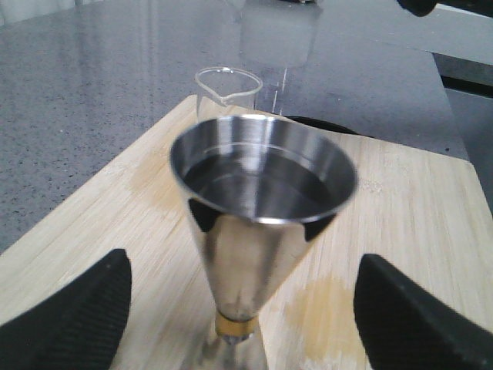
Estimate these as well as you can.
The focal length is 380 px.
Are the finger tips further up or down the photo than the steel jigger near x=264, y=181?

In the photo, the finger tips appear further down.

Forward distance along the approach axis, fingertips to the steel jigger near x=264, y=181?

11 mm or so.

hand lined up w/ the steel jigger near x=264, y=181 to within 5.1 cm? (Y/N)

Y

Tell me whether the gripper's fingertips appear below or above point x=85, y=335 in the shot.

The gripper's fingertips appear above point x=85, y=335 in the shot.

